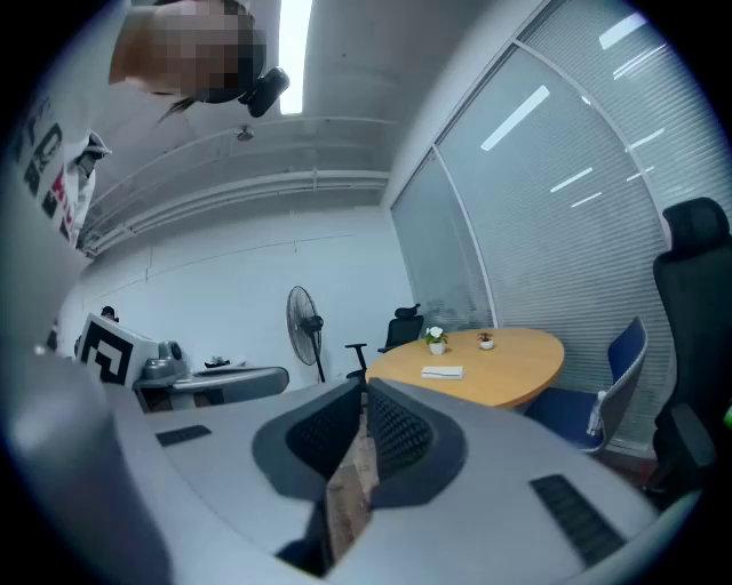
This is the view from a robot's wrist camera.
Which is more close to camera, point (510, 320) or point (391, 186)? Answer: Point (510, 320)
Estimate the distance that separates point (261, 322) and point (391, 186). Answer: 8.0 ft
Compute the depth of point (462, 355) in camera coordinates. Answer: 2.5 ft
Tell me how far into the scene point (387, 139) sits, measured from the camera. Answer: 6.2 ft
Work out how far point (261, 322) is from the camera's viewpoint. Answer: 6.3 ft
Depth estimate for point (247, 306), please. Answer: 6.2 ft
